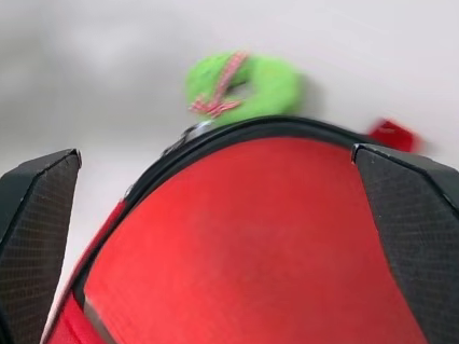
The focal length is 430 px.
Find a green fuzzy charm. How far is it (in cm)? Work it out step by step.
Position in the image: (270, 82)
Endpoints: (186, 95), (300, 75)
Size in pixels = √((300 − 186)² + (95 − 75)²) = 116 px
Actual size ≈ 7.1 cm
Distance from the camera = focal length × actual size / size in pixels = 430 × 7.1 / 116 = 26.3 cm
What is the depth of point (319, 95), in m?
0.251
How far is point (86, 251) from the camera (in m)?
0.229
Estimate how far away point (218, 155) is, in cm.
22.6
